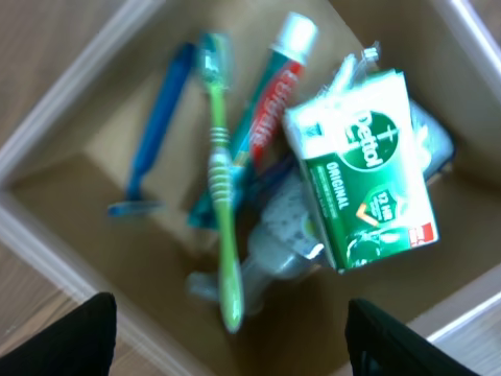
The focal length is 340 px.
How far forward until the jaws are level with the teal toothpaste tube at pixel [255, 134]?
Approximately 128 millimeters.

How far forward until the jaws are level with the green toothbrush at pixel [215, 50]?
Approximately 135 millimeters.

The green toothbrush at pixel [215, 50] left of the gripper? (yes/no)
Yes.

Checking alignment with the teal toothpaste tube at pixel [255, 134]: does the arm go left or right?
For the teal toothpaste tube at pixel [255, 134], it's right.

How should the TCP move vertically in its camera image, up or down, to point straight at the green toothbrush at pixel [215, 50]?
Up in the wrist-cam view.

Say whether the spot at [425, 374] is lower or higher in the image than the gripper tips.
In the image, the spot at [425, 374] appears lower than the gripper tips.

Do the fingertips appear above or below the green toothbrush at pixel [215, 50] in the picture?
The fingertips appear below the green toothbrush at pixel [215, 50] in the picture.

